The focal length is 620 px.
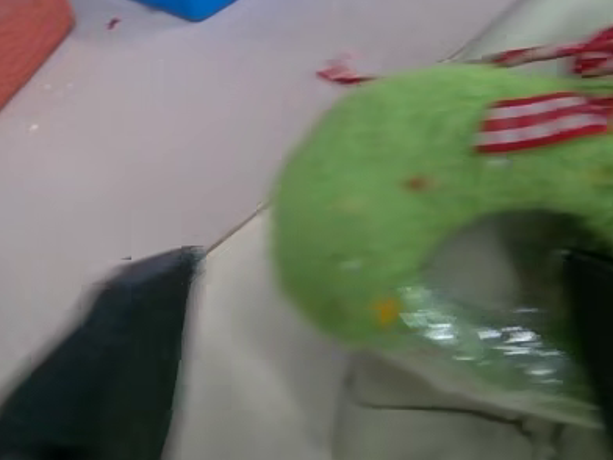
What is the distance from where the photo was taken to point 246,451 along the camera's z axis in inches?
8.58

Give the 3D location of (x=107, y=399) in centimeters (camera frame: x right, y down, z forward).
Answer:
(-2.2, 1.9, 7.0)

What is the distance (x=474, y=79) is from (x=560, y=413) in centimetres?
5.8

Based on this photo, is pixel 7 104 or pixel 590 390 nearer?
pixel 590 390

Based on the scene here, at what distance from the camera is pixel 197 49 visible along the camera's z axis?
0.414 m

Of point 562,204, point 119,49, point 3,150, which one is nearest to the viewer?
point 562,204

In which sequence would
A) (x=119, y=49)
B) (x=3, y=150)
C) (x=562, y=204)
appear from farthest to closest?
1. (x=119, y=49)
2. (x=3, y=150)
3. (x=562, y=204)

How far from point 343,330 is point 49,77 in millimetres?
366

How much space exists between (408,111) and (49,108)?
13.34 inches

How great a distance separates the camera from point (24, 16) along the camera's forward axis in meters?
0.395

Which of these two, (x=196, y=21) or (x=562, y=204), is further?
(x=196, y=21)

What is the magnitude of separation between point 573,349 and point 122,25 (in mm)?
421

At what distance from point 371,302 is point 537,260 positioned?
0.097 ft

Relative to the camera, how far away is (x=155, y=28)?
0.438 m

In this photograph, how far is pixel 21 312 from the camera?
27.3 centimetres

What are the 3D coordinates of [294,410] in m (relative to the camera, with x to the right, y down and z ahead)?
(-0.004, 0.067, 0.227)

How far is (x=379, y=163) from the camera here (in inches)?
3.71

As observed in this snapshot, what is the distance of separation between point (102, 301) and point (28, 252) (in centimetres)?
23.9

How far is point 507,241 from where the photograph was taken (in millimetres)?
102

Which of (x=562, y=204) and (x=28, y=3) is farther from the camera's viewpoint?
(x=28, y=3)

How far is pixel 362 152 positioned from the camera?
0.312ft

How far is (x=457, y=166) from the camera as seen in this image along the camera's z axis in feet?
0.297

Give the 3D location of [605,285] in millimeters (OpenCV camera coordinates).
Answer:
(45, 8, 91)
